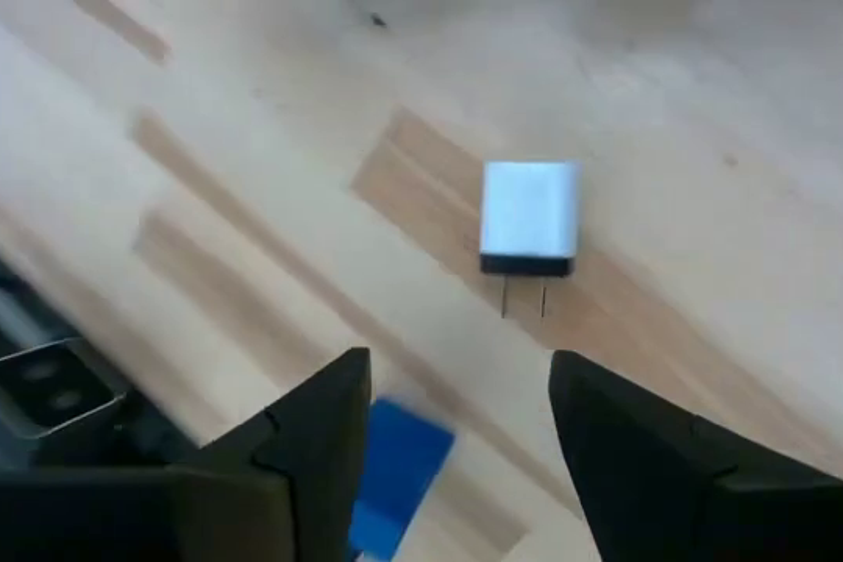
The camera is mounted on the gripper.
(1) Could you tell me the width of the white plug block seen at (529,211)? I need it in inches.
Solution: 1.1 inches
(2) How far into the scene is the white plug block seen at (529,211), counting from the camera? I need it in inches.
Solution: 5.9 inches
